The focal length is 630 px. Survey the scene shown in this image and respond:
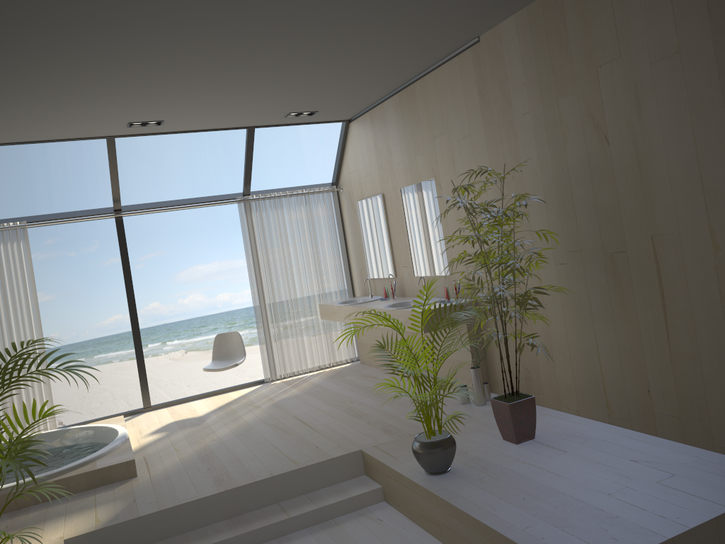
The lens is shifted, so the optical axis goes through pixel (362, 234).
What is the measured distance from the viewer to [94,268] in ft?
52.0

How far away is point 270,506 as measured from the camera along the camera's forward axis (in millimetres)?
3954

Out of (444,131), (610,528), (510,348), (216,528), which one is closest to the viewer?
(610,528)

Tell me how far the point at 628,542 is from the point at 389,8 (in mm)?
3049

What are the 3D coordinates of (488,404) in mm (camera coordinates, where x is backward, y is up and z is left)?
(-4819, -1310, -966)

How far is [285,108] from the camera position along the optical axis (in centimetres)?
595

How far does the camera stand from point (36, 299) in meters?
6.08

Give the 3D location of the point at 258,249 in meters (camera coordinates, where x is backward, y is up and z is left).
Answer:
(-7.03, -0.17, 1.17)

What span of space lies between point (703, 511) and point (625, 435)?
1.03 meters

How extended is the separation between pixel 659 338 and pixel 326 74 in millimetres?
3089

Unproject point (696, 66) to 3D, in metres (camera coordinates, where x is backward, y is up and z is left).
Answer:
(-3.10, 0.83, -1.65)

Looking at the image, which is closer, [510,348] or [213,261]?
[510,348]

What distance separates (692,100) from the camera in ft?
10.3

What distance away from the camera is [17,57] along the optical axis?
12.0 feet

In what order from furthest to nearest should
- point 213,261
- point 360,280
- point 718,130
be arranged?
point 213,261 → point 360,280 → point 718,130

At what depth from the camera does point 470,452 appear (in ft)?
12.7

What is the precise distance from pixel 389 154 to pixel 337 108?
71 centimetres

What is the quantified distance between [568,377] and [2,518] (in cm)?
380

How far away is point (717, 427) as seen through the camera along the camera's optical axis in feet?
10.7

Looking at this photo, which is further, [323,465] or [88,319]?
[88,319]

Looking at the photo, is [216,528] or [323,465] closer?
[216,528]

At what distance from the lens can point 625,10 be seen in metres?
3.44

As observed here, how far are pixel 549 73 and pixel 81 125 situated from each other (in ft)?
12.7
